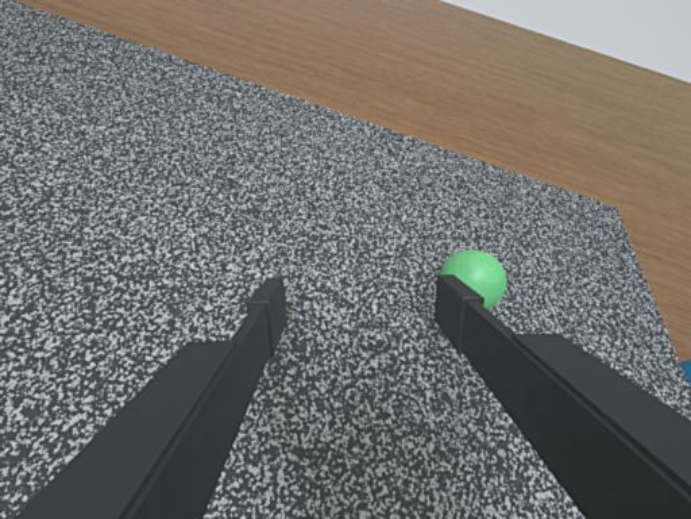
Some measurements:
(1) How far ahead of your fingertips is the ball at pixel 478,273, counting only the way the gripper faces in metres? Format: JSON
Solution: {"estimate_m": 0.020}
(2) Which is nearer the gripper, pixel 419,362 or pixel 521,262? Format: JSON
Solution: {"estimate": "pixel 419,362"}
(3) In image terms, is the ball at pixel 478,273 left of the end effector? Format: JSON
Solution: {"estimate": false}
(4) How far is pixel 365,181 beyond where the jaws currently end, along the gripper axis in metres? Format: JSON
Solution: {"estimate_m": 0.123}
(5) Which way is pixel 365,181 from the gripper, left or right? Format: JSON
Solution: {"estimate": "right"}
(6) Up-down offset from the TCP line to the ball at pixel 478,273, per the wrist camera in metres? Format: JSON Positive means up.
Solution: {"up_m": 0.007}
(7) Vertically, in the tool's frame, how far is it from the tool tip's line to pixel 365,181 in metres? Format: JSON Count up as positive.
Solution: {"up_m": 0.061}
